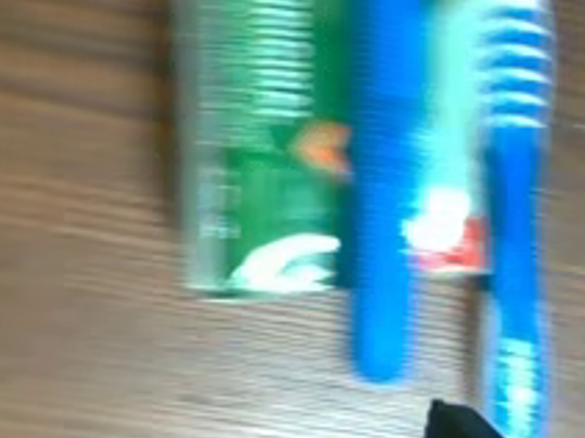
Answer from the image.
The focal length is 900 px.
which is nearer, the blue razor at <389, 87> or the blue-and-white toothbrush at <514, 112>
The blue razor
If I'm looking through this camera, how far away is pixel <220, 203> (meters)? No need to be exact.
0.17 m
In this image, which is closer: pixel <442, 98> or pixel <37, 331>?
Pixel <442, 98>
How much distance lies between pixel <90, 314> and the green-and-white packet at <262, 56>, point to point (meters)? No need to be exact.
0.07 m
